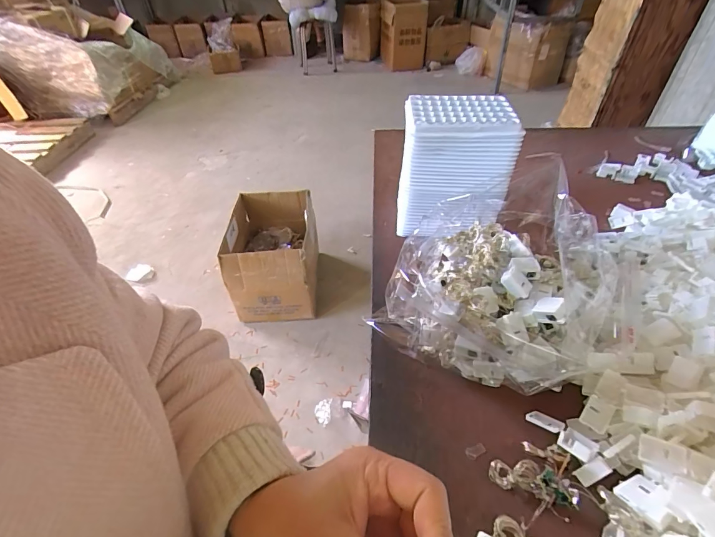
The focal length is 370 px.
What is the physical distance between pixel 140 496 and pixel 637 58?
1.52 metres

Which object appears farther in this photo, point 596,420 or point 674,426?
point 596,420

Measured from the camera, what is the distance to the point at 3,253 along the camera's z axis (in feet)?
0.58

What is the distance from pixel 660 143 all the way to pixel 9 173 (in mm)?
908

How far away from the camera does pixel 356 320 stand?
4.293 feet

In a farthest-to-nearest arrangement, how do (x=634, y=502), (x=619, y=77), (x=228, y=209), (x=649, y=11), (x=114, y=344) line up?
(x=228, y=209) → (x=619, y=77) → (x=649, y=11) → (x=634, y=502) → (x=114, y=344)

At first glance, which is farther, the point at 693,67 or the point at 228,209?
the point at 228,209

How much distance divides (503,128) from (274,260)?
85.3cm

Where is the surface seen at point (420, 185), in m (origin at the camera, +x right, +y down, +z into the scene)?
(0.081, -0.106, 0.478)

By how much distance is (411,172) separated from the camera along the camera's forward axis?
1.540 feet

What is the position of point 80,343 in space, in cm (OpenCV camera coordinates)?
(-14.6, 3.9, 19.6)

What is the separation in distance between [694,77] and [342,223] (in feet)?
4.28

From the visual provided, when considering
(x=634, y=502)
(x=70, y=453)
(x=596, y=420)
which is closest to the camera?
(x=70, y=453)

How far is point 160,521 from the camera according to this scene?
0.20m

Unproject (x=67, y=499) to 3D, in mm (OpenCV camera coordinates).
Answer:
(-129, 102, 165)

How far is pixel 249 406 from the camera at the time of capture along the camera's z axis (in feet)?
0.93

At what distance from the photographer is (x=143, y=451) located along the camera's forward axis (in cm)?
20.3

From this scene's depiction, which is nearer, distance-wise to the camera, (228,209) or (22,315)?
(22,315)

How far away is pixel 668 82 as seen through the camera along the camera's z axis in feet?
3.73

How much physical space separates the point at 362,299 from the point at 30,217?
1306mm

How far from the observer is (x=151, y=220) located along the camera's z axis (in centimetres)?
185.1

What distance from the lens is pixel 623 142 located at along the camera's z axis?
0.70 m

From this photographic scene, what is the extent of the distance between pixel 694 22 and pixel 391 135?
96.8cm
